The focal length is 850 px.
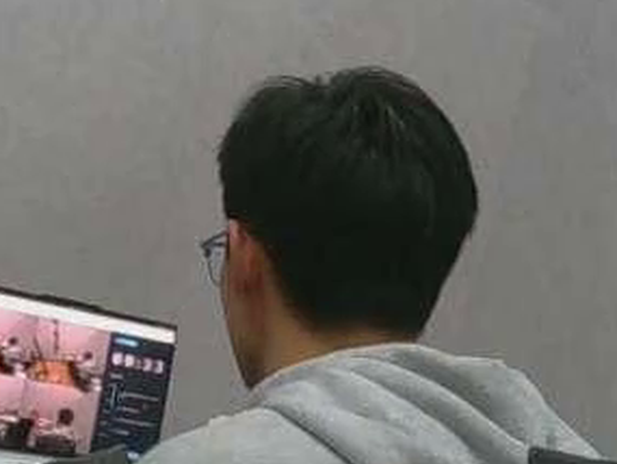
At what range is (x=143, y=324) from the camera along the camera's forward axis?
1.315 meters

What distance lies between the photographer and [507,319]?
5.095ft

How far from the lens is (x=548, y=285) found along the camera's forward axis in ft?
4.831

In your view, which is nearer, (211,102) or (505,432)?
(505,432)

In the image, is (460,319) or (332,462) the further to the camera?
(460,319)

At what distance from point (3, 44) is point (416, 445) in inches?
45.99

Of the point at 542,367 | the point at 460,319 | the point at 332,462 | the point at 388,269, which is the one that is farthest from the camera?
the point at 460,319

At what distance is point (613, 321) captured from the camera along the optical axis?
4.280ft

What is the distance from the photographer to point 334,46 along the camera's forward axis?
157.6 cm

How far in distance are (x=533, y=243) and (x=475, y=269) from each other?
15.9 cm

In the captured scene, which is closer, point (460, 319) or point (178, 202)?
point (178, 202)

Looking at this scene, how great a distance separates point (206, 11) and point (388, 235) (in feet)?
3.388

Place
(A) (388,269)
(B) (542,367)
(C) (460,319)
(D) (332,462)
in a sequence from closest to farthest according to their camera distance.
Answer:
(D) (332,462) → (A) (388,269) → (B) (542,367) → (C) (460,319)

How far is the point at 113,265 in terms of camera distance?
145.3cm

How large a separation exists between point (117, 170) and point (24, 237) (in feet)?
0.630

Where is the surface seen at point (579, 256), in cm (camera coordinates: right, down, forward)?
(45.0, 4.2, 141.9)

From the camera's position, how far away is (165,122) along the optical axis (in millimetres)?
1476

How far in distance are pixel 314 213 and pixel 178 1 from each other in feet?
3.328

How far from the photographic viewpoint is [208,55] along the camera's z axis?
4.914 ft

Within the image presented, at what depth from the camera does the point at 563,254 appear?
4.779 feet

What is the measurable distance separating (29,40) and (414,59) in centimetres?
69.7

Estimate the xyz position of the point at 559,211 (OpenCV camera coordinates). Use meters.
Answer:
(0.438, -0.035, 1.494)

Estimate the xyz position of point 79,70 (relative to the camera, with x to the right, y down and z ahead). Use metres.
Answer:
(-0.384, -0.270, 1.425)
